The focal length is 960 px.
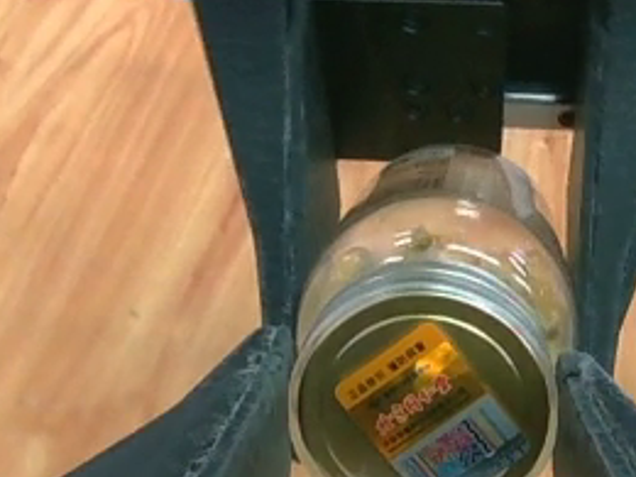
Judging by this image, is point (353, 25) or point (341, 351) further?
point (353, 25)

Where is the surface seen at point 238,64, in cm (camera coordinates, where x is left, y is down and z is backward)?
(1.4, -3.1, -17.4)

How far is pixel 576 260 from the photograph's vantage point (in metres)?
0.17

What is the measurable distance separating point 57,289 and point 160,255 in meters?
0.05

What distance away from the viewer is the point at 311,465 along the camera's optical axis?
5.54 inches

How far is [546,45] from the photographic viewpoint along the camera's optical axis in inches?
7.68

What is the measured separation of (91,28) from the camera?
64.0 cm

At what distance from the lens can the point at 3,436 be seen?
43.6 cm

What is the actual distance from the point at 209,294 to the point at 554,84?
0.31 meters

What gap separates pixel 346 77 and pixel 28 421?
0.970ft

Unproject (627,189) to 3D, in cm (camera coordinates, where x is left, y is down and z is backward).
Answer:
(-5.6, -0.9, -16.6)

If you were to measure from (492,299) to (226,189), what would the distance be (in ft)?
1.38

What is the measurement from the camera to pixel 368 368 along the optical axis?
0.444 ft

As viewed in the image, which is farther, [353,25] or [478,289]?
[353,25]

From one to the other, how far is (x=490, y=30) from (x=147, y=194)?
1.225ft

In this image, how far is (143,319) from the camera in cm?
48.2

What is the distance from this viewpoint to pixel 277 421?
12.3cm

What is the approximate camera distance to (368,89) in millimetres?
206

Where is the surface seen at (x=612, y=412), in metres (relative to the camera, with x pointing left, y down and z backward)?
(-0.035, 0.021, -0.110)

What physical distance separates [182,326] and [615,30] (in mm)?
351
